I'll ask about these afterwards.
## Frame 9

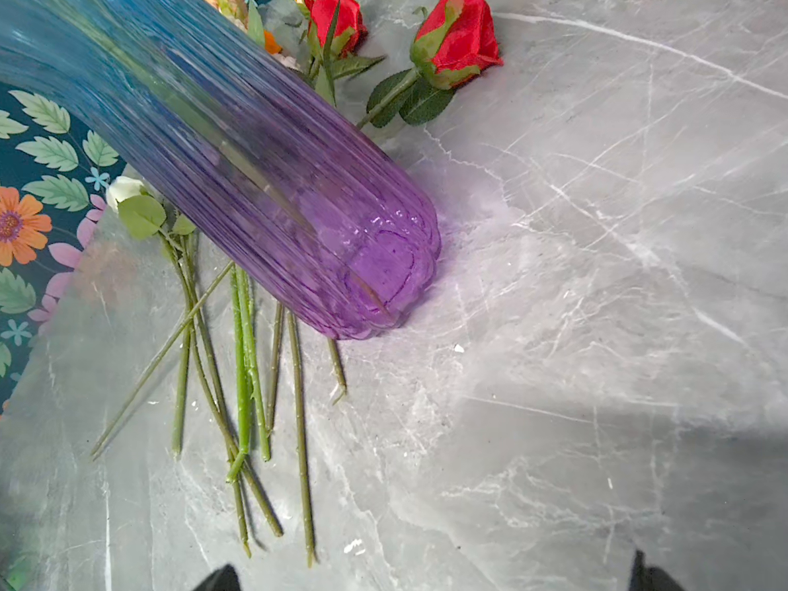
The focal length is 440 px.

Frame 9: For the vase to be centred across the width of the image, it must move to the right.
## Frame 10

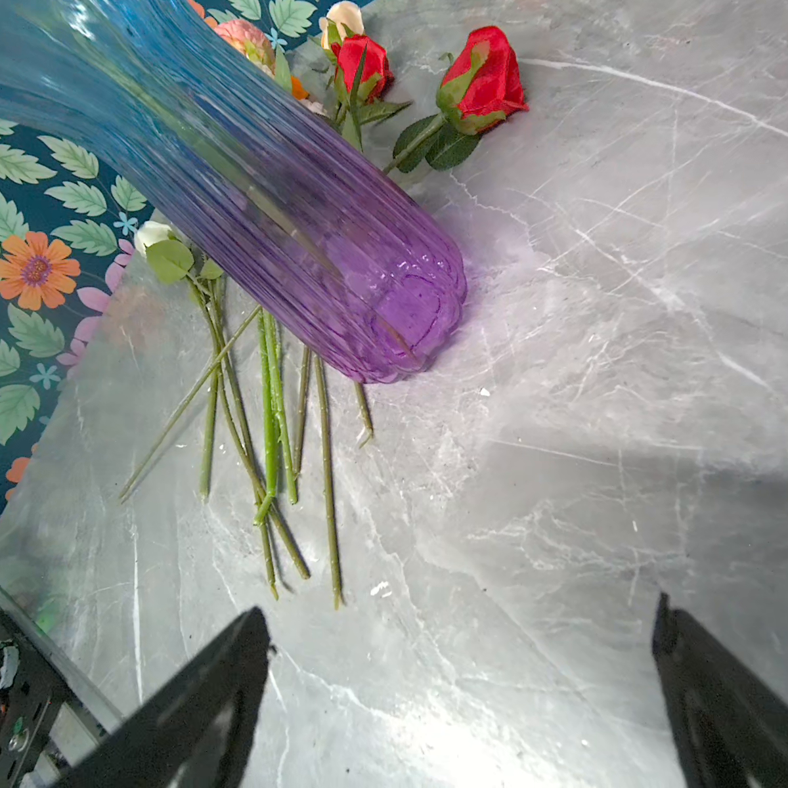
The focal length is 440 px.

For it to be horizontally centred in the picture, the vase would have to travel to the right.
